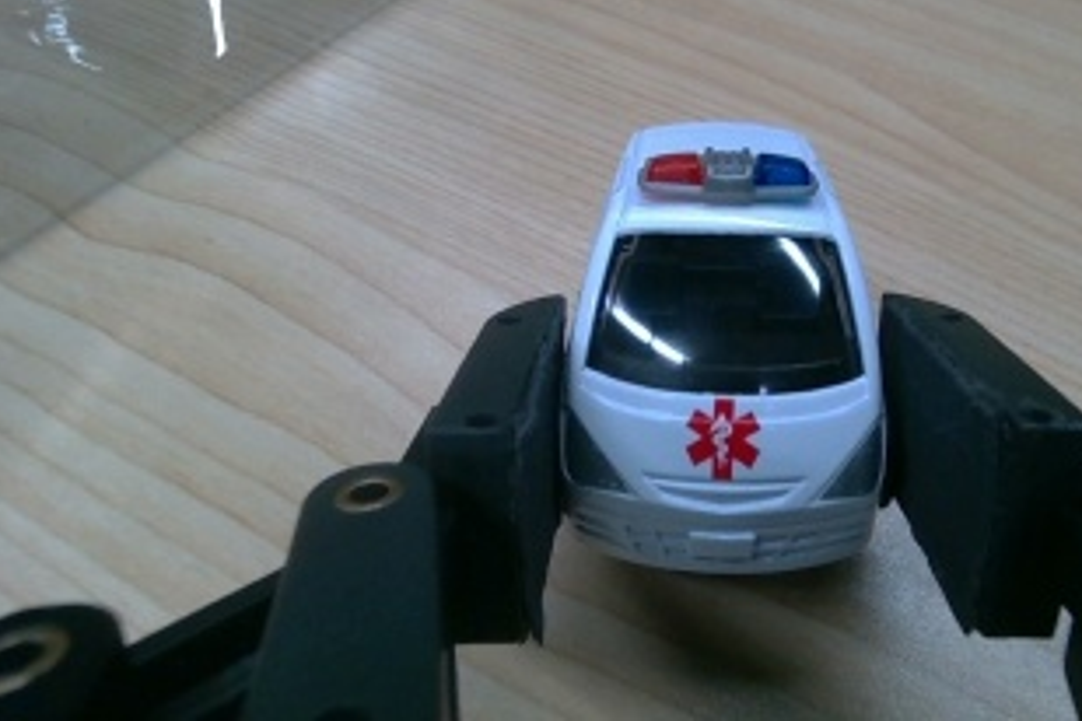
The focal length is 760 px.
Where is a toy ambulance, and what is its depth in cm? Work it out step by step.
Pixel: (723, 372)
Endpoints: (572, 348), (873, 348)
Span in the image = 873 - 572 = 301 px
Physical span ≈ 3.3 cm
Depth = focal length * physical span / span in the image = 760 * 3.3 / 301 = 8.3 cm
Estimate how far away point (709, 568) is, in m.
0.08
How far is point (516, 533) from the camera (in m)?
0.07
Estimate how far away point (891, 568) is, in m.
0.11
